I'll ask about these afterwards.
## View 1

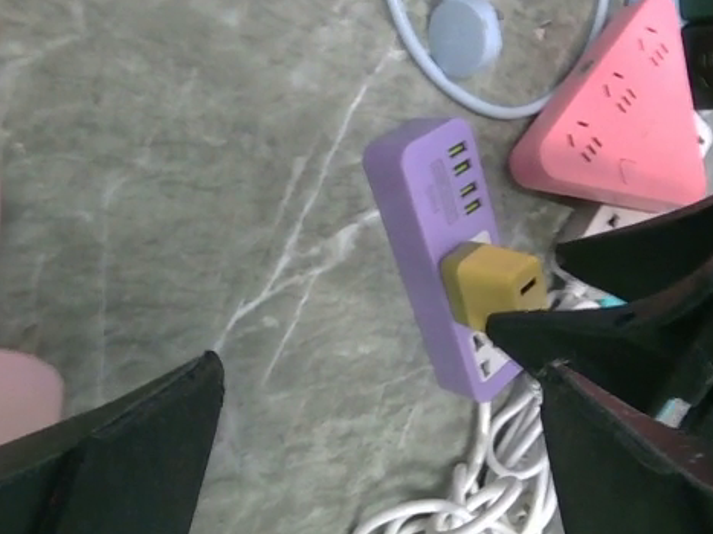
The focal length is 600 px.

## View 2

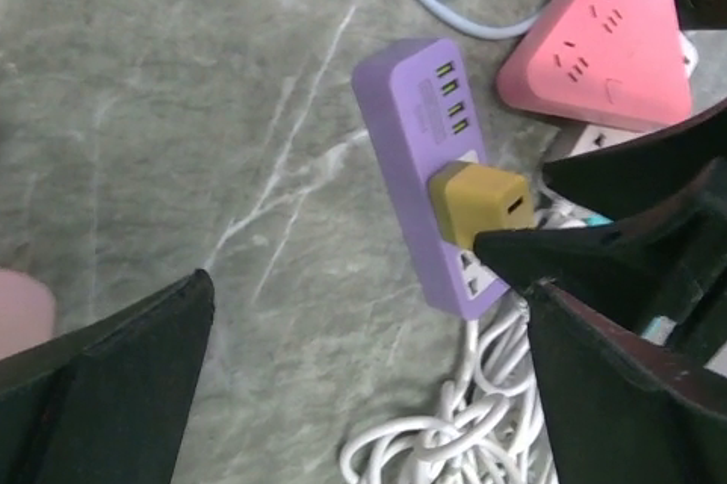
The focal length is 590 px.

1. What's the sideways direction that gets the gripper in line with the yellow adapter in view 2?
right
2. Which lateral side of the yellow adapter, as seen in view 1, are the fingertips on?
left
